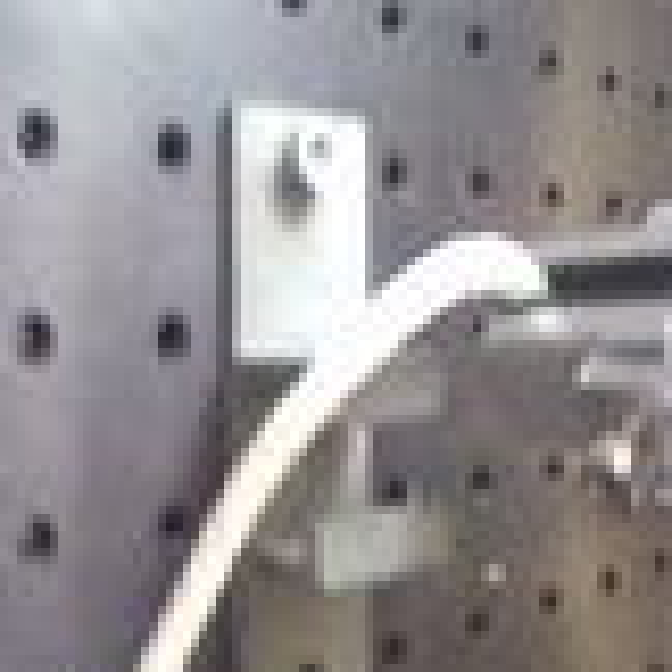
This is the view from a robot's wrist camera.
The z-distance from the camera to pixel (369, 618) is 7.0 in.
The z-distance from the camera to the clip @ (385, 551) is 5.5 in.
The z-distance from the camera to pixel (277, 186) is 6.3 in.
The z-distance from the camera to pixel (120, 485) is 5.7 in.
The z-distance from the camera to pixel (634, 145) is 9.1 in.
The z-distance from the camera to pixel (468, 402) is 7.6 in.
